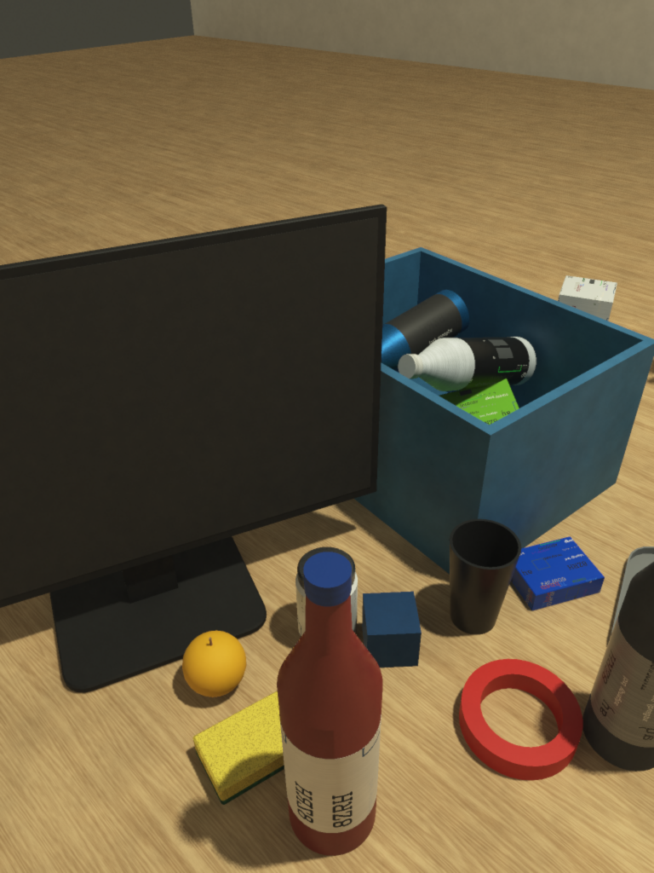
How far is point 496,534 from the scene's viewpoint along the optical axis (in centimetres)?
73.5

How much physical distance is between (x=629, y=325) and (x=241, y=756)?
1.092 meters

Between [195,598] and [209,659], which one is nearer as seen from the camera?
[209,659]

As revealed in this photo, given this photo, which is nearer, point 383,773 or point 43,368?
point 43,368

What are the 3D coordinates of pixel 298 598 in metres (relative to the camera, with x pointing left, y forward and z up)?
(0.029, 0.712, -0.167)

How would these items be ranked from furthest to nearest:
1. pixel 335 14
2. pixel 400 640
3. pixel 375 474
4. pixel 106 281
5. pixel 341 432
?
pixel 335 14 → pixel 375 474 → pixel 341 432 → pixel 400 640 → pixel 106 281

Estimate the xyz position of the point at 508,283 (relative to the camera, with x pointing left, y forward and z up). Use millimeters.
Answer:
(-253, 965, 213)

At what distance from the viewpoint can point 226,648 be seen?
67.7cm

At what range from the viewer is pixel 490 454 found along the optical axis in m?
0.694

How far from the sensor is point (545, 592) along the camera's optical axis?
0.765m

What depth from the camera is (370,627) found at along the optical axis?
2.287 feet

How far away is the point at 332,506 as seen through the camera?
3.032 feet

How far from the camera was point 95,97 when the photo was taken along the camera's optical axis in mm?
3279

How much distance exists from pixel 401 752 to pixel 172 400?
39.3cm

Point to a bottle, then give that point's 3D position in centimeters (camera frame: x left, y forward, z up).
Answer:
(330, 717), at (-0.3, 46.4, -18.8)

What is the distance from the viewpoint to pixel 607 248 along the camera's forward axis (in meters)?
1.651

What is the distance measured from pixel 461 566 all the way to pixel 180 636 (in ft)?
1.012

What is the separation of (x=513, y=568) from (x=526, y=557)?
0.122 meters
